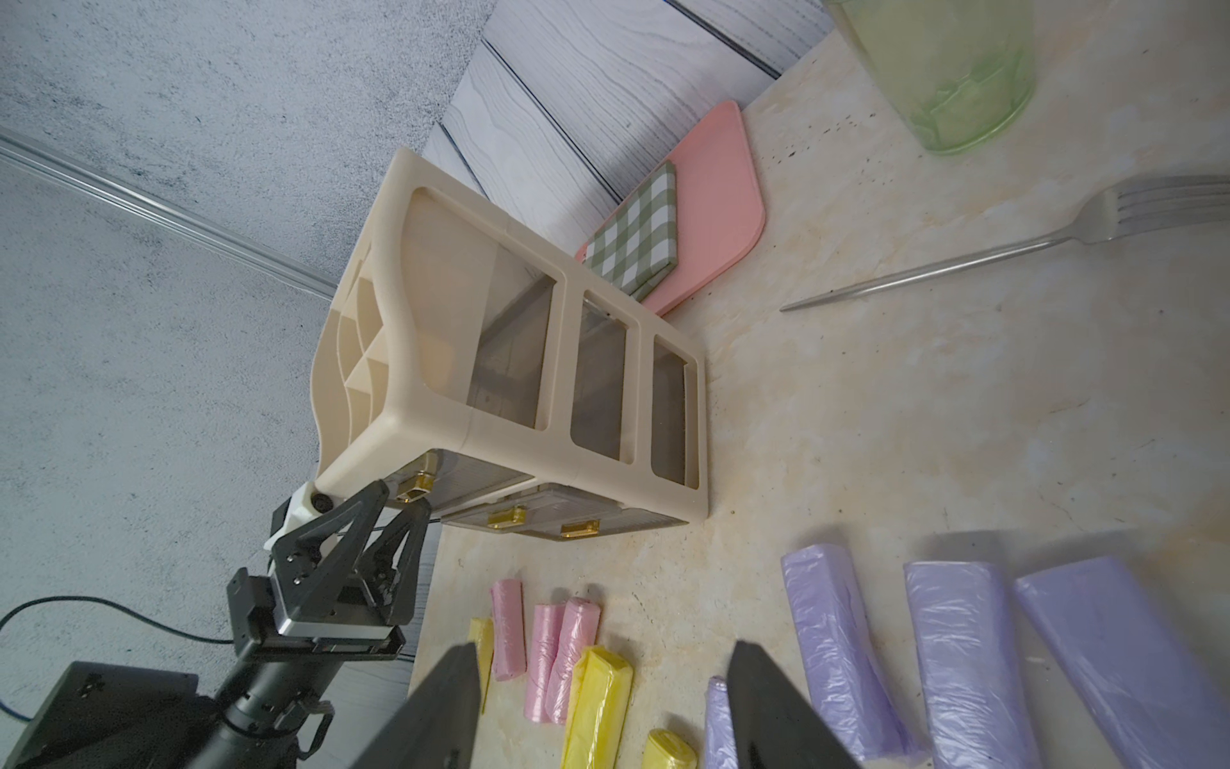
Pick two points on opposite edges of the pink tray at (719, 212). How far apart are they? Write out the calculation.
Real size ≈ 20.5 cm
Edge pixels: (699, 288), (730, 101)
Apparent size = √((730 - 699)² + (288 - 101)²) = 190 px
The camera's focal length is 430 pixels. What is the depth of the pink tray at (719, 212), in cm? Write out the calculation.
Depth = focal length · real size / apparent size = 430 · 20.5 / 190 = 46.4 cm
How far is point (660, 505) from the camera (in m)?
0.309
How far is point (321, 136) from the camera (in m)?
0.557
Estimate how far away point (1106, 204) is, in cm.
21.3
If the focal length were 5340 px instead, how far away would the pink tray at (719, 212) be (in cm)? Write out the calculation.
Depth = focal length · real size / apparent size = 5340 · 20.5 / 190 = 576.2 cm
